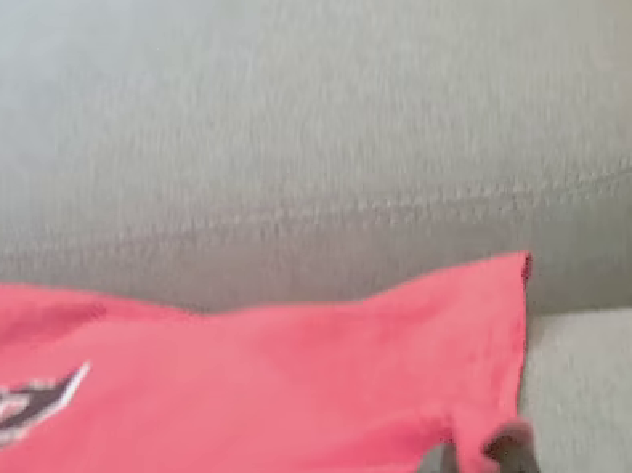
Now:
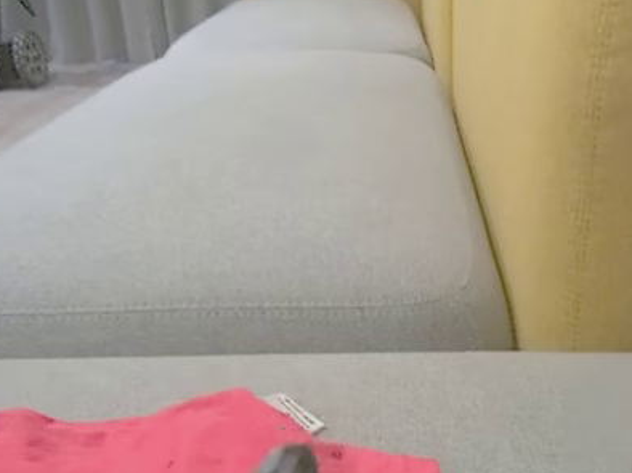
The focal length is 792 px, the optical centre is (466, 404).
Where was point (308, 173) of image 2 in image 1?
out of view
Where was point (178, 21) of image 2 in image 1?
out of view
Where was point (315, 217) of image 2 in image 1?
[419, 33]
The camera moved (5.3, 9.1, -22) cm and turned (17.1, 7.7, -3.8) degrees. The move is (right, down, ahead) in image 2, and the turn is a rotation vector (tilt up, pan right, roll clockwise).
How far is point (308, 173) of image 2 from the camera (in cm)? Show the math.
In image 1: out of view, so can't triangulate
Estimated depth: about 76.1 cm
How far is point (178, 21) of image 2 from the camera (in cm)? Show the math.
In image 1: out of view, so can't triangulate
Estimated depth: about 338.1 cm
